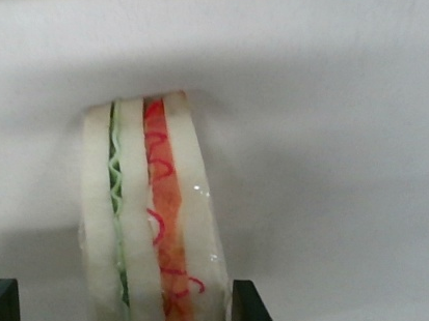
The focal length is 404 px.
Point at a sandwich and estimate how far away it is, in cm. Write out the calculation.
Pixel: (151, 248)
Opposite edges: (82, 255), (220, 245)
Apparent span = sqrt((220 - 82)**2 + (255 - 245)**2) = 138 px
Real span ~ 5.1 cm
Distance from the camera = focal length * real span / apparent span = 404 * 5.1 / 138 = 14.9 cm
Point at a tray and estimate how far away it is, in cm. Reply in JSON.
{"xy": [322, 92], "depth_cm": 19.5}
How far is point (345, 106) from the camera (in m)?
0.198
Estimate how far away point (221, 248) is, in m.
0.217
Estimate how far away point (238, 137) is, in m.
0.199
